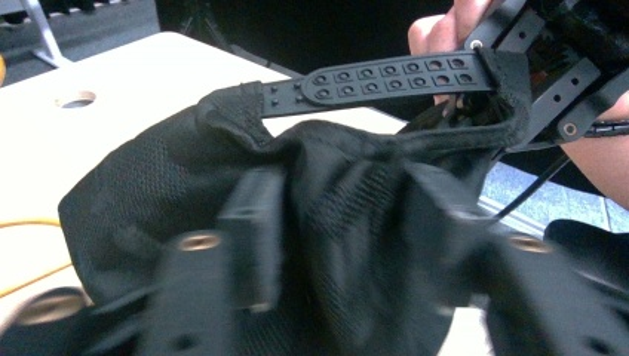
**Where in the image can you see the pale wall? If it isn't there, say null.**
null

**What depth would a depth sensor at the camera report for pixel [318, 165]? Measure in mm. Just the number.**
98

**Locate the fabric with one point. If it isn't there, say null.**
[312, 223]

